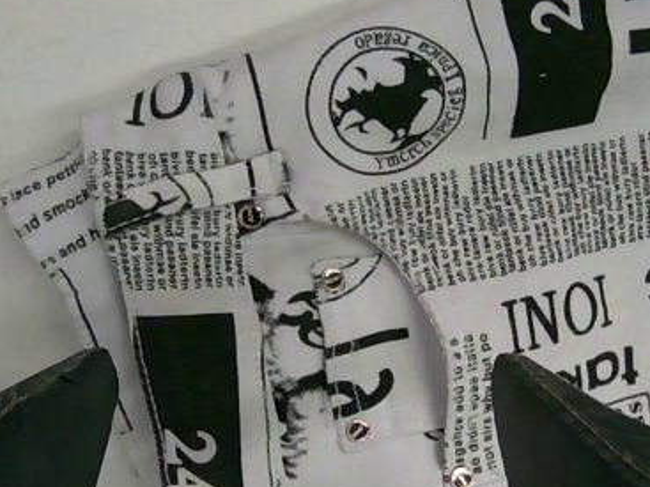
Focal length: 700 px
The along-axis distance from the fingertips to the cloth at (608, 153) works out to 11.1 cm.
With respect to the gripper tips, the lateral displacement of the cloth at (608, 153) is 10.4 cm to the right.
